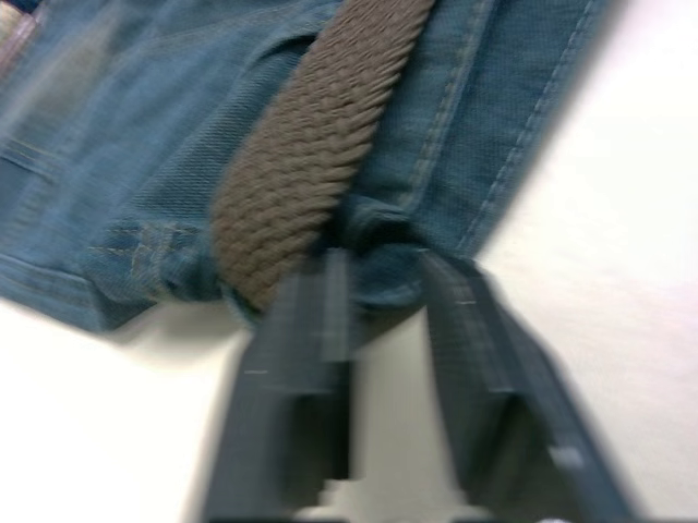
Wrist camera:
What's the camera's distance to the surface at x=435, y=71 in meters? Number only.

0.122

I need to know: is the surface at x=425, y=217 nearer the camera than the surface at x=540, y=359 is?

no

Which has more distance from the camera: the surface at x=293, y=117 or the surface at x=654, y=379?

surface at x=293, y=117

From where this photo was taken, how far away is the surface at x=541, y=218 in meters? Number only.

0.102

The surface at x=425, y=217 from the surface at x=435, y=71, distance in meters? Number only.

0.045

